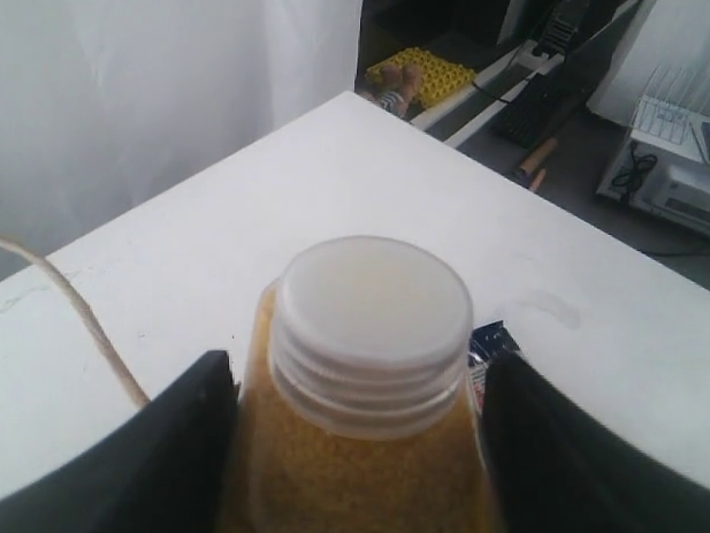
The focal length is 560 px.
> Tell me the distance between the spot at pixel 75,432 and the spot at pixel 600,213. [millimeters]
~1722 millimeters
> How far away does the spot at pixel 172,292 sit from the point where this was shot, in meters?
~0.525 meters
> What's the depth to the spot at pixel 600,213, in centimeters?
~181.3 centimeters
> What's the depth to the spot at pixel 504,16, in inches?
~91.5 inches
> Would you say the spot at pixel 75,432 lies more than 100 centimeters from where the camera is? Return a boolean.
False
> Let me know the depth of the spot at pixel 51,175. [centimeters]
~57.2 centimeters
